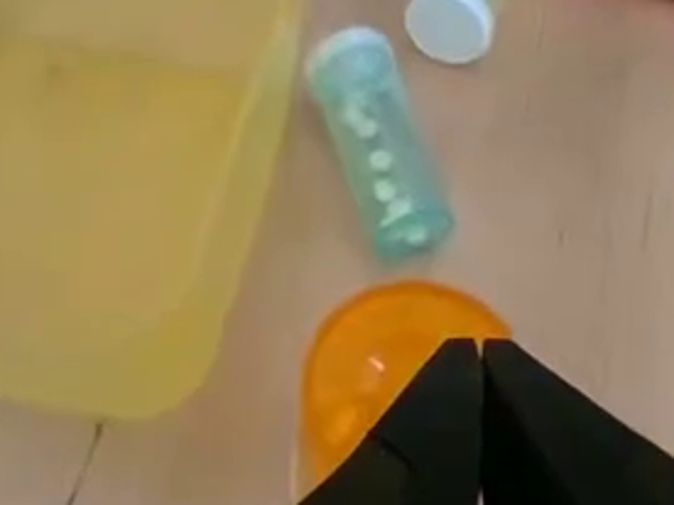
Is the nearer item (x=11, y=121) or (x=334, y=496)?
(x=334, y=496)

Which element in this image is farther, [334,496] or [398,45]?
[398,45]

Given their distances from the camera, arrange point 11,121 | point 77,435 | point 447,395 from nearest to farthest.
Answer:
1. point 447,395
2. point 77,435
3. point 11,121

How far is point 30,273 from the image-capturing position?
0.216 metres

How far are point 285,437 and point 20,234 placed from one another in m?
0.092

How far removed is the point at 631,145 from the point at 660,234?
0.108 feet

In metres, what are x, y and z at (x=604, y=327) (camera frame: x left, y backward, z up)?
(-0.074, -0.214, -0.021)

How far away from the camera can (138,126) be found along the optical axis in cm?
24.2

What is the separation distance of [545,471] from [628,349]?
0.154 m

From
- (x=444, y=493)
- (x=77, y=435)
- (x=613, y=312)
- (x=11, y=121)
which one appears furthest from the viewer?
(x=11, y=121)

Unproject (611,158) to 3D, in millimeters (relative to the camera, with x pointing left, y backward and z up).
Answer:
(-86, -243, 30)

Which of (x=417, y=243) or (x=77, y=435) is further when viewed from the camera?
(x=417, y=243)

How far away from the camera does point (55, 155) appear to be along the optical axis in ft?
0.772

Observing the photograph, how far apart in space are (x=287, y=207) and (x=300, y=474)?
0.077 metres

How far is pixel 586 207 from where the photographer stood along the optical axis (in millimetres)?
234

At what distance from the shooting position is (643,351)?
0.210 meters

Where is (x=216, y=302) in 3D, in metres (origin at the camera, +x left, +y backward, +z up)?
(0.031, -0.211, -0.013)

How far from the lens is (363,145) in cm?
22.7

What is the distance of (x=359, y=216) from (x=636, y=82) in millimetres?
110

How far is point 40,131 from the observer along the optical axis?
24.0 cm

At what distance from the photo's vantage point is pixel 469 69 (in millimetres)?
259

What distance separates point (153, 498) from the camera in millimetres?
188

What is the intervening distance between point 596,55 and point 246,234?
13.7 cm
